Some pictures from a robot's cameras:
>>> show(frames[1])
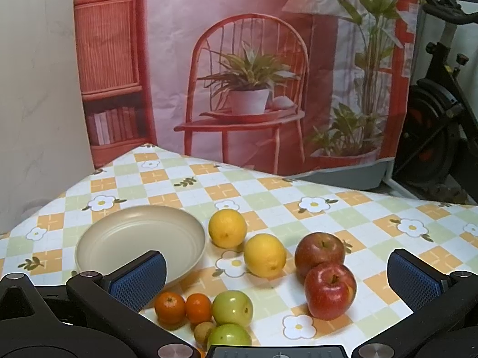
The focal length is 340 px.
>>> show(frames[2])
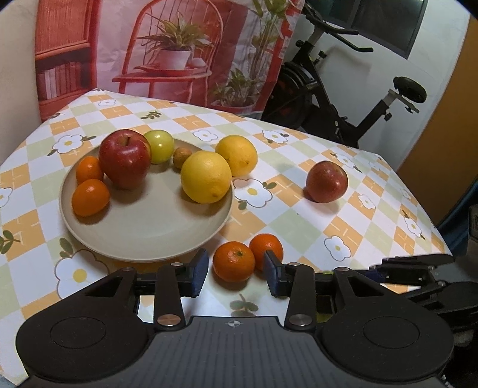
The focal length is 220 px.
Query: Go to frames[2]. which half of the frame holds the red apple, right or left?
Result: left
